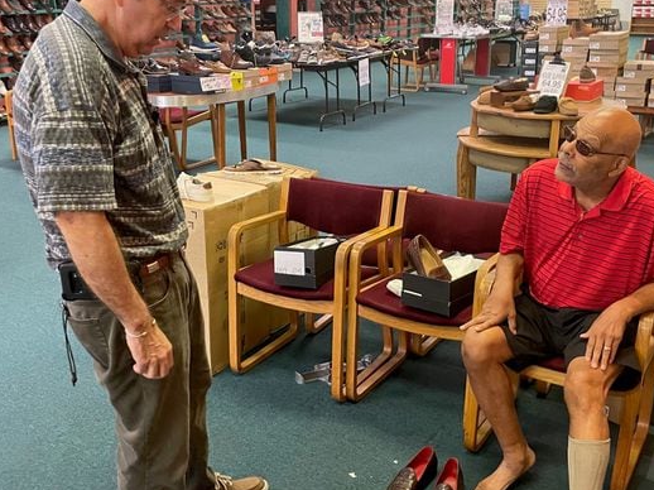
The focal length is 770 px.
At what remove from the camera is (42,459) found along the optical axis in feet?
8.86

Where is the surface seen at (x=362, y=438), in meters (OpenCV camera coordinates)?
(0.13, 0.72, 2.80)

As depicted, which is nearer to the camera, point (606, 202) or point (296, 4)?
point (606, 202)

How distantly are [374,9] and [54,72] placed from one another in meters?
14.8

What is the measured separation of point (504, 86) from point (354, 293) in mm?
2676

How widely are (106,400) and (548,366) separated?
174 cm

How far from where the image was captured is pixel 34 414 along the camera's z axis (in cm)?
298

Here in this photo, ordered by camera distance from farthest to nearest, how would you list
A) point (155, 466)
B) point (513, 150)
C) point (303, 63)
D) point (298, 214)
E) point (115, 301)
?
point (303, 63)
point (513, 150)
point (298, 214)
point (155, 466)
point (115, 301)

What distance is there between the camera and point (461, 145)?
196 inches

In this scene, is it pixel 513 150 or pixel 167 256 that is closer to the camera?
pixel 167 256

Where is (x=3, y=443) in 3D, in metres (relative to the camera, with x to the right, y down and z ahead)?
(-1.17, 0.72, 2.79)

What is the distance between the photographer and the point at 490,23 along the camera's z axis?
44.7 ft

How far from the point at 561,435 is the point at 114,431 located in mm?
1671

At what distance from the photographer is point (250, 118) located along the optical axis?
9.35 m

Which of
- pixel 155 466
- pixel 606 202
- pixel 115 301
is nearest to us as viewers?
pixel 115 301

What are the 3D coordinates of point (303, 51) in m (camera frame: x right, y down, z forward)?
(-0.27, -2.31, 9.27)

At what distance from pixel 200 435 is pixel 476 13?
17.7 m

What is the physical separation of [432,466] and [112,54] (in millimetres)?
1665

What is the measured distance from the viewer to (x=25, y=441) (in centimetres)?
281

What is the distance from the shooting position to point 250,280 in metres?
3.11

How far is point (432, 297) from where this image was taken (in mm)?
2740

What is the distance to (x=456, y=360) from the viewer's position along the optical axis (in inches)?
134

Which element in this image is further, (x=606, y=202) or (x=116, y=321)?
(x=606, y=202)
